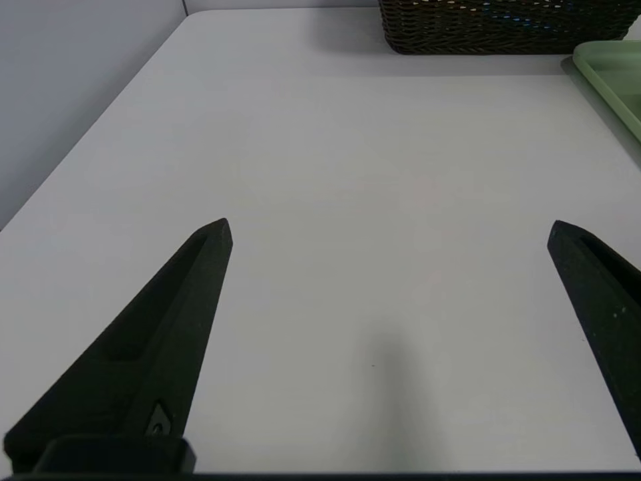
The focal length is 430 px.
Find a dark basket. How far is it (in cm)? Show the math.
Location: (510, 27)
Edge pixels: (382, 27), (629, 27)
Apparent span = 629 - 382 = 247 px
Physical span ≈ 23.9 cm
Distance = focal length × physical span / apparent span = 430 × 23.9 / 247 = 41.6 cm
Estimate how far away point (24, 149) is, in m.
0.30
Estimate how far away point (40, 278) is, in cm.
23.6
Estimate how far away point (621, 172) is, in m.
0.29
